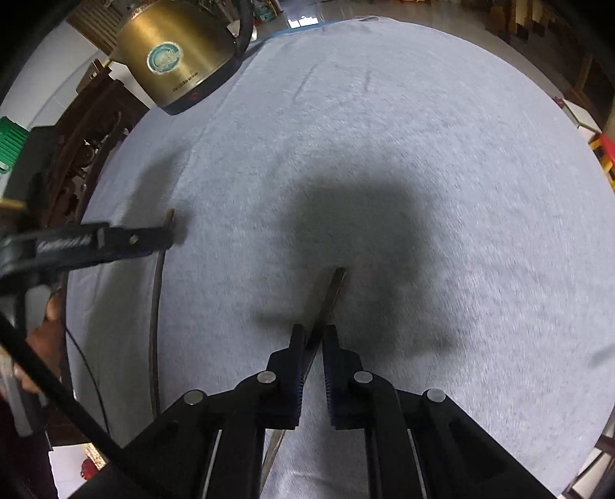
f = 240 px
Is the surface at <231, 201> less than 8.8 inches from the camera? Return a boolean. true
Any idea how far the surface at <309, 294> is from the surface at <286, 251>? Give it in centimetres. 3
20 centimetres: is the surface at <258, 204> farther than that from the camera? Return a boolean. false
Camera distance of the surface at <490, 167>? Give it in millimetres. 100
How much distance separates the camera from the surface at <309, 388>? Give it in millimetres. 105
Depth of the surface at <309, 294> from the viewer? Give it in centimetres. 12
